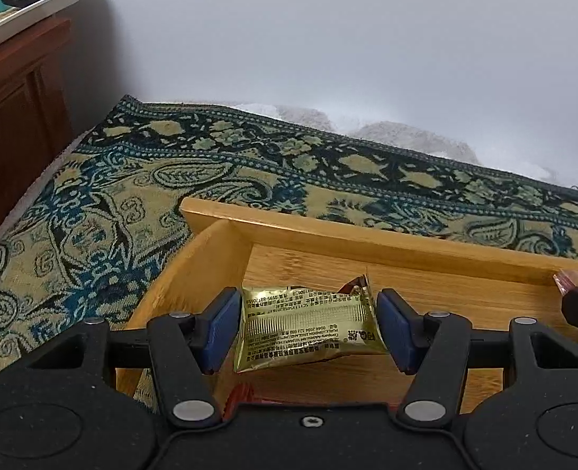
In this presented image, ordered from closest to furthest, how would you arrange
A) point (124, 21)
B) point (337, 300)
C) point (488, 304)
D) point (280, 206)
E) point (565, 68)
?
point (337, 300) → point (488, 304) → point (280, 206) → point (565, 68) → point (124, 21)

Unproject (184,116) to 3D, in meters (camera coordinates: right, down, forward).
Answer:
(-0.094, -0.104, 0.334)

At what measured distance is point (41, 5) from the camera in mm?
232

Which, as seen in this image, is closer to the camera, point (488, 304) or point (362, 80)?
point (488, 304)

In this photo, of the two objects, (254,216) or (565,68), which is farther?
(565,68)

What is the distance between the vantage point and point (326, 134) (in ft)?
1.12

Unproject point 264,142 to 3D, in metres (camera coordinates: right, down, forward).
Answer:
(-0.021, -0.076, 0.317)

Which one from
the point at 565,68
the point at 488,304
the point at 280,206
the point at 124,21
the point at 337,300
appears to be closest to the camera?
the point at 337,300

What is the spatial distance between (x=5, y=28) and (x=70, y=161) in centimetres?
12.6

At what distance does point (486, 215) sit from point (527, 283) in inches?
3.04

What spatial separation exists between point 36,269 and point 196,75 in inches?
9.92

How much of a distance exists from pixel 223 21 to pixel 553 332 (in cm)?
35.7

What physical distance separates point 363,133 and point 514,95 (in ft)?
0.53

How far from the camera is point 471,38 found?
11.80 inches

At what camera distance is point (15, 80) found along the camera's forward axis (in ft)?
0.76

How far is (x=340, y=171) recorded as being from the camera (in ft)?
0.96

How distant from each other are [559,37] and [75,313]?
44.4cm

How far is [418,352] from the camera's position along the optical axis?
0.315 ft

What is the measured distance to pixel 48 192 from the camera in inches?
10.43

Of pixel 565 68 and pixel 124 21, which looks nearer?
pixel 565 68

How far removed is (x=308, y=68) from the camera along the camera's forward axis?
0.35m

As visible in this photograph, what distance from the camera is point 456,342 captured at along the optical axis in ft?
0.28

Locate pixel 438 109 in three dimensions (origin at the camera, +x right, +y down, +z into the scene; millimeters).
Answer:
(147, -122, 357)
